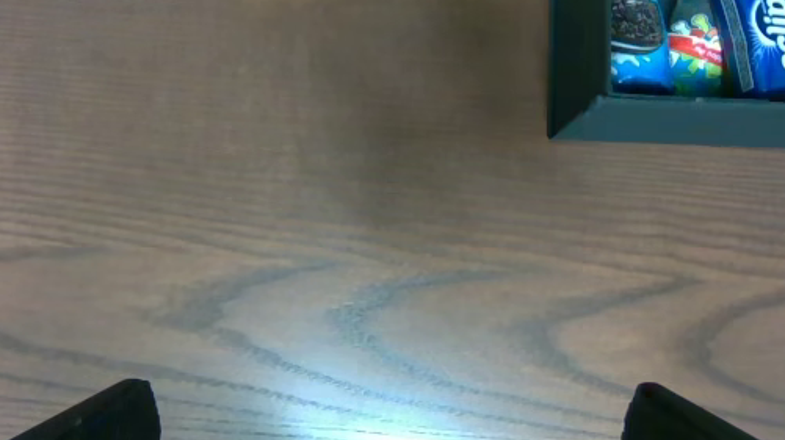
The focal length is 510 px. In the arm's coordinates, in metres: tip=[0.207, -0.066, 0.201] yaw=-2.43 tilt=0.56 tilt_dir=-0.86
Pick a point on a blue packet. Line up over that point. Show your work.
Blue packet: at (774, 55)
Where the gripper would land: (383, 321)
Error right in the image ~ 0.199 m
Error up in the image ~ 0.142 m
Image right, in the arm's axes = (cos(yaw), sin(yaw)) = (cos(-2.43), sin(-2.43)) = (-0.757, -0.653)
Image up, in the arm's axes = (-sin(yaw), cos(yaw)) = (0.653, -0.757)
Move = error right * image right + error up * image up = 0.199 * (-0.757, -0.653) + 0.142 * (0.653, -0.757) = (-0.058, -0.237) m
New position = tip + move = (0.207, -0.066) + (-0.058, -0.237) = (0.149, -0.303) m
Distance to move = sqrt((-0.058)**2 + (-0.237)**2) = 0.244 m
Lined up before the move (within 0.02 m)? 0.244 >= 0.02, so no
